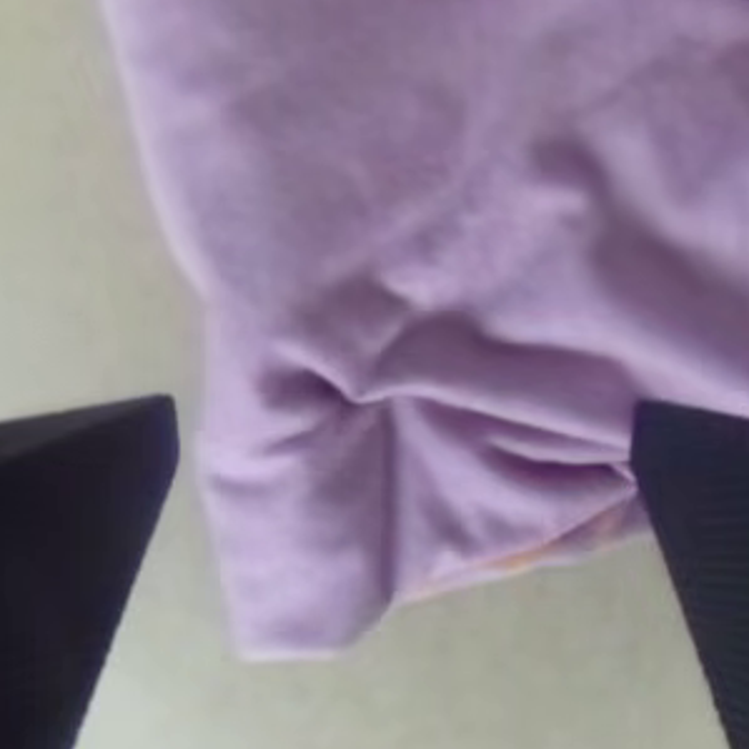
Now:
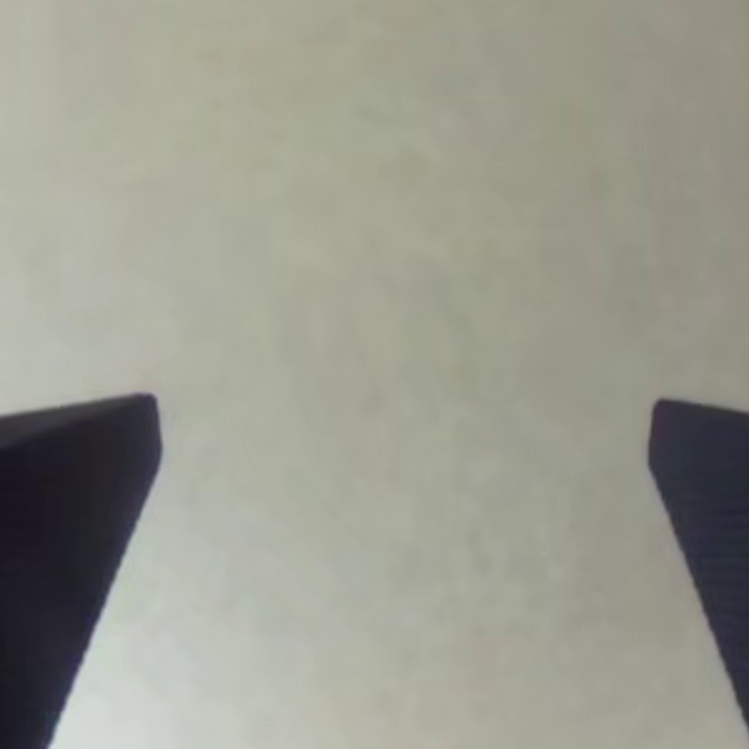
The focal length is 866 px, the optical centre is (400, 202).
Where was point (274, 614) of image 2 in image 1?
[92, 739]
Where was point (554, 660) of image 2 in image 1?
out of view
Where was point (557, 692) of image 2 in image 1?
out of view
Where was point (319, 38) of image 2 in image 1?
[70, 144]
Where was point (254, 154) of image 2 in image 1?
[9, 279]
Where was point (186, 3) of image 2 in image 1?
out of view
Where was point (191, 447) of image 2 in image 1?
out of view
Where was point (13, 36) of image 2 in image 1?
out of view
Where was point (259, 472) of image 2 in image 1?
hidden
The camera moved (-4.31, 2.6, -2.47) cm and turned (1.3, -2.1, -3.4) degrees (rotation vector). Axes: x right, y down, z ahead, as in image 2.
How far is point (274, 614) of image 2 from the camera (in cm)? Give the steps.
In image 1: (92, 739)
Lens distortion: too large to triangulate
Estimated depth ≈ 18.9 cm
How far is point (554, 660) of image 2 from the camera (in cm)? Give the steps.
In image 1: out of view, so can't triangulate
Estimated depth ≈ 20.5 cm
